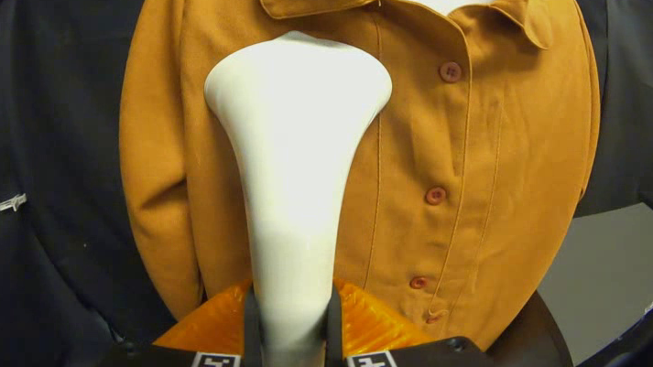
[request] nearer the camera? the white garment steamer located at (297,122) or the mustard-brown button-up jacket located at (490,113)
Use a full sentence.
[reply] Of the white garment steamer located at (297,122) and the mustard-brown button-up jacket located at (490,113), the lower depth value goes to the white garment steamer.
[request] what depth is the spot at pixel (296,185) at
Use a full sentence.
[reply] The depth at the spot at pixel (296,185) is 11.7 centimeters.
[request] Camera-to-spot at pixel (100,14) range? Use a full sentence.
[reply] Measured from the camera, the spot at pixel (100,14) is 40.1 centimeters away.
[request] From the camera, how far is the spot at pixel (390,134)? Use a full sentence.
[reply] From the viewpoint of this photo, the spot at pixel (390,134) is 19.2 centimeters away.
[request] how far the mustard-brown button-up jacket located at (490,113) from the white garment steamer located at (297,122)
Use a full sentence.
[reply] The estimated distance from the white garment steamer located at (297,122) to the mustard-brown button-up jacket located at (490,113) is 15.1 centimeters.
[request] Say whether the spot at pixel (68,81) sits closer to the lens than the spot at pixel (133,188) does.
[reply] no
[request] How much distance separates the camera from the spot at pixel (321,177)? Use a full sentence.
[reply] The estimated depth of the spot at pixel (321,177) from the camera is 12.2 centimeters.
